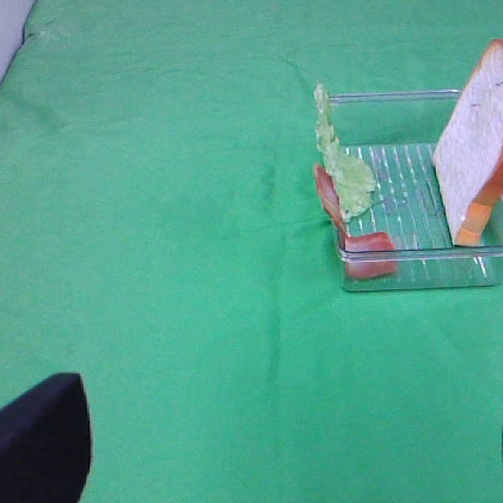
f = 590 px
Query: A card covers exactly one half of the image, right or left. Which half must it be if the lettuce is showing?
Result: Left
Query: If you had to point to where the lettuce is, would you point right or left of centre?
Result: Right
